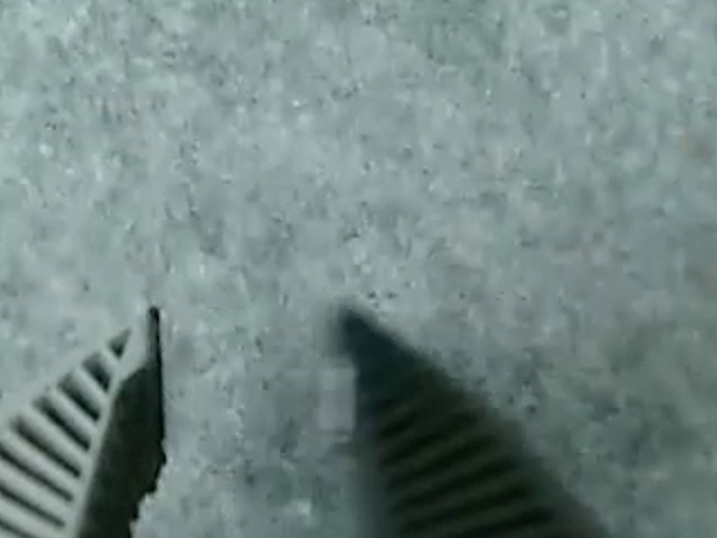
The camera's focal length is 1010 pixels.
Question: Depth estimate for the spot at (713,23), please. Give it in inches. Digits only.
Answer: 7.5

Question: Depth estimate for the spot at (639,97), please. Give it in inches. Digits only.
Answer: 7.3

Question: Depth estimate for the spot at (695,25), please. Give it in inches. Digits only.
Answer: 7.4

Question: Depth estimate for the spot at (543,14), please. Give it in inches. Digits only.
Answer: 7.2

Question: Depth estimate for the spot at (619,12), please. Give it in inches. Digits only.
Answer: 7.3

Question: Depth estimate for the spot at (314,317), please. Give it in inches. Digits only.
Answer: 6.6

